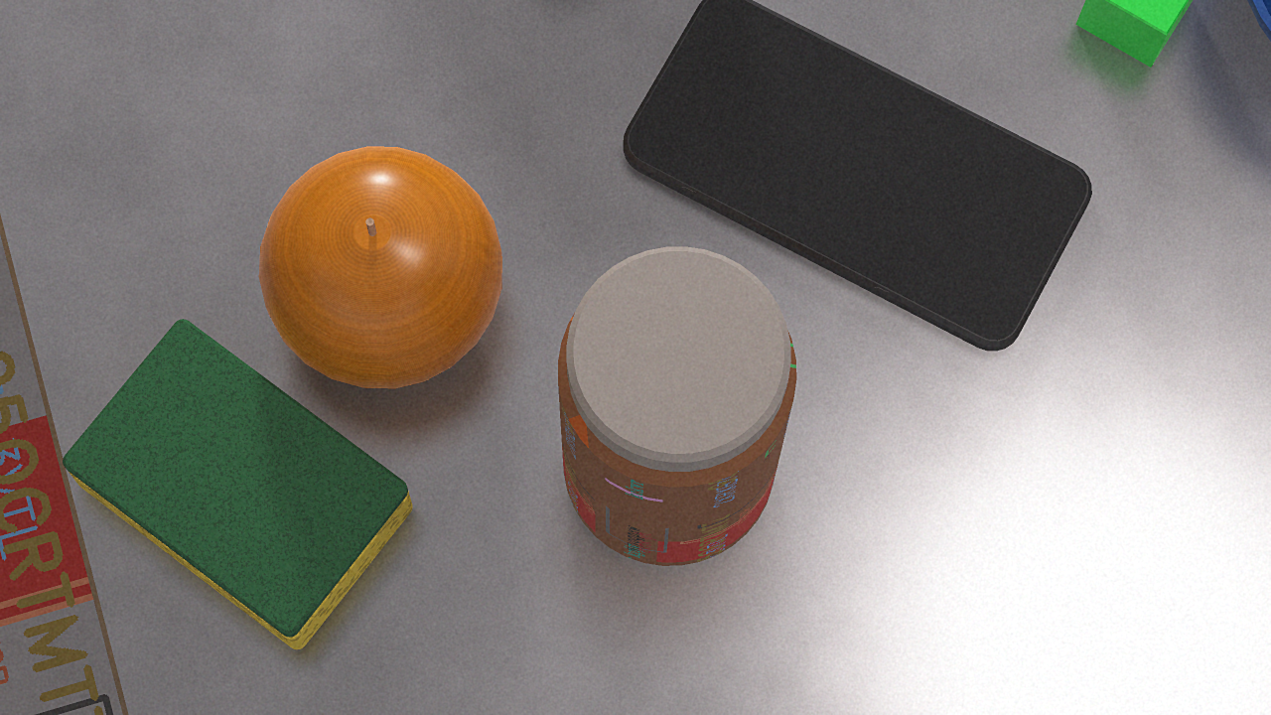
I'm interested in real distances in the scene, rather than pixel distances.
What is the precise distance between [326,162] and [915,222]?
0.648 ft

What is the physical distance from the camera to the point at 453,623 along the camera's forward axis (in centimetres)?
91.5

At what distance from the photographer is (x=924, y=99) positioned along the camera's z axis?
3.141 feet

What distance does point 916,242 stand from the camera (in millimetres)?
943

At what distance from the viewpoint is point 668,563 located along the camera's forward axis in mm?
911

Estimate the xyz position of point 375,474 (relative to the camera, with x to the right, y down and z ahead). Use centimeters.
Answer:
(-8.2, 3.7, 89.8)

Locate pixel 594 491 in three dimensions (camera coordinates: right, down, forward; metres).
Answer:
(-0.012, 0.040, 0.856)

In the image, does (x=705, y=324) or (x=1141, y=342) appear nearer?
(x=705, y=324)

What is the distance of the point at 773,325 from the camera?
2.630 ft

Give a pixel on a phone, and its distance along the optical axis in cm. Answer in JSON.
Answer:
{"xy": [858, 170], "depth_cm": 95.0}

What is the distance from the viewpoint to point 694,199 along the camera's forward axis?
95.2 cm

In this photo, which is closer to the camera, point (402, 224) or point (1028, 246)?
point (402, 224)

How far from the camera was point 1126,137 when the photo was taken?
96.3 cm

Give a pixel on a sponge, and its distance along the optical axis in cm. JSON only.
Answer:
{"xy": [239, 483], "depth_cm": 89.7}

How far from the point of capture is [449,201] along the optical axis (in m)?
0.888

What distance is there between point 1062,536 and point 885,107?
6.16 inches

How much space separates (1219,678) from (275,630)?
303mm

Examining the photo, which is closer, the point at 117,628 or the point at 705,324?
the point at 705,324

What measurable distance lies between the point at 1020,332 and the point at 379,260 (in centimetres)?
21.7
